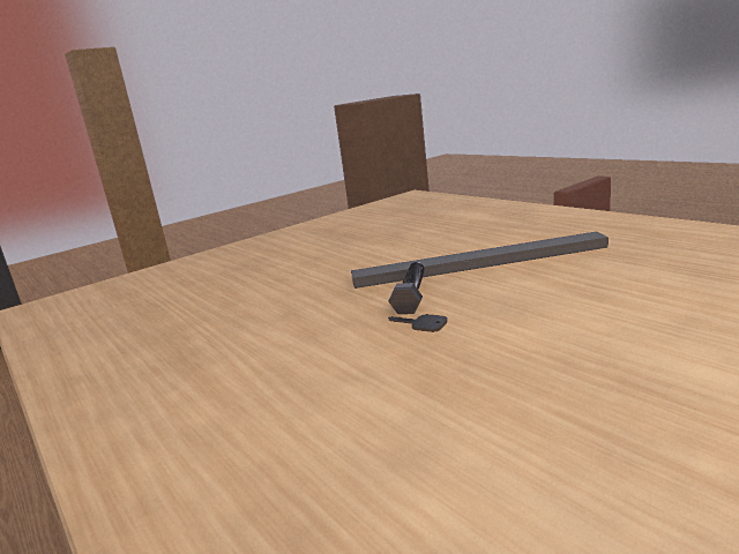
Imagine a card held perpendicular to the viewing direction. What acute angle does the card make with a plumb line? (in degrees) 20
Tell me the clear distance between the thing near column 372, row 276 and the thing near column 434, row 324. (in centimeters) 8.6
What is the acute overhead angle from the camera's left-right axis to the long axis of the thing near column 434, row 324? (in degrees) 30
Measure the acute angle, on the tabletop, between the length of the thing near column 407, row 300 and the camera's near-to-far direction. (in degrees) 15
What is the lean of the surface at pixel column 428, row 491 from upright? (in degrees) 90
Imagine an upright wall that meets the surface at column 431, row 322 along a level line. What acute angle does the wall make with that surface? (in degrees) 89
